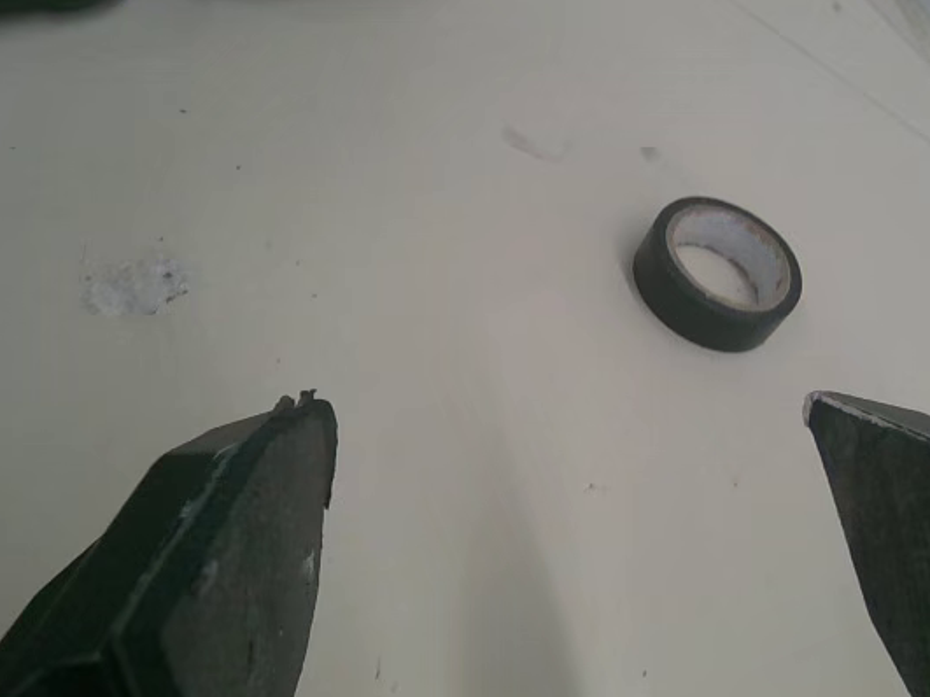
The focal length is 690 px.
Can I get the width of the black tape roll?
A: 2.2 cm B: 4.6 cm
B
How much distance separates the camera from the black tape roll?
A: 39.1 cm B: 19.4 cm C: 78.9 cm
B
